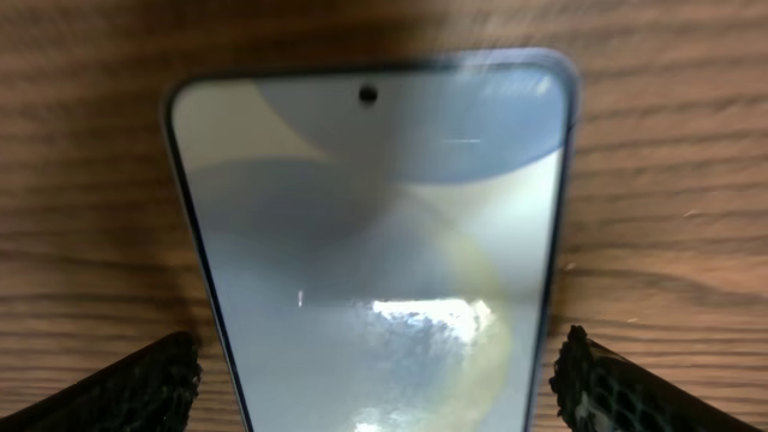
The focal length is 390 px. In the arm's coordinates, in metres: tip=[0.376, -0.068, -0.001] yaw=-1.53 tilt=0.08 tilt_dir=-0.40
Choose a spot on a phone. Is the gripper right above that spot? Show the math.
Phone: at (372, 175)
Spot straight below the gripper: (380, 340)
Offset right in the image ≈ -0.001 m
Offset up in the image ≈ 0.044 m
Image right, in the arm's axes = (cos(yaw), sin(yaw)) = (cos(-1.53), sin(-1.53)) = (0.041, -0.999)
Image up, in the arm's axes = (-sin(yaw), cos(yaw)) = (0.999, 0.041)
Move = offset right × image right + offset up × image up = -0.001 × (0.041, -0.999) + 0.044 × (0.999, 0.041) = (0.044, 0.003) m
New position = tip + move = (0.376, -0.068) + (0.044, 0.003) = (0.420, -0.065) m
Distance to move = √(0.044² + 0.003²) = 0.044 m
Lined up (within 0.02 m)? 0.044 ≥ 0.02, so no
